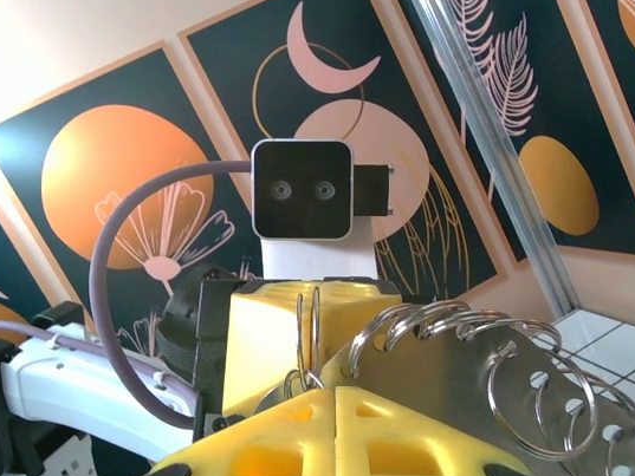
The spot at 609,118 appears at a camera distance of 59 cm.
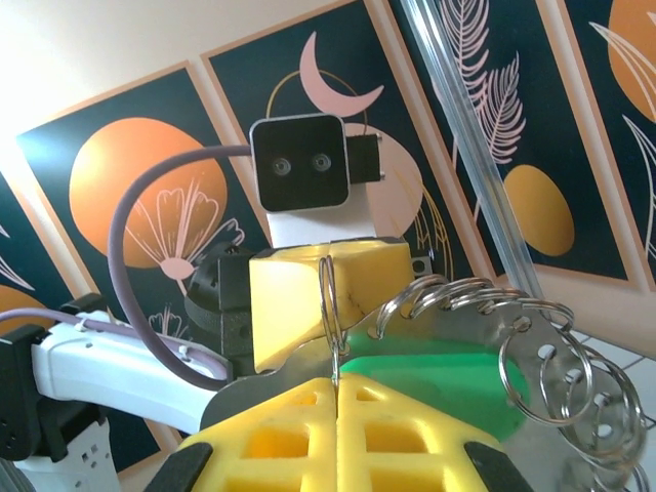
The spot at 101,189 appears at a camera distance of 69 cm.
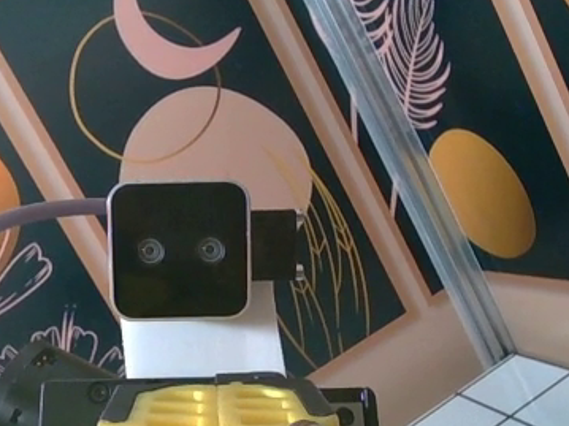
The spot at 229,276 appears at a camera distance of 19 cm.
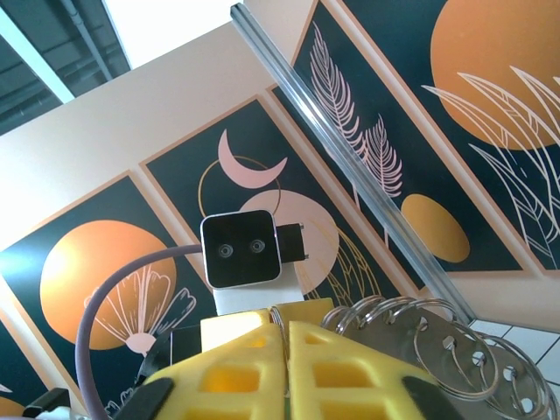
The spot at 433,259 appears at a camera distance of 81 cm.
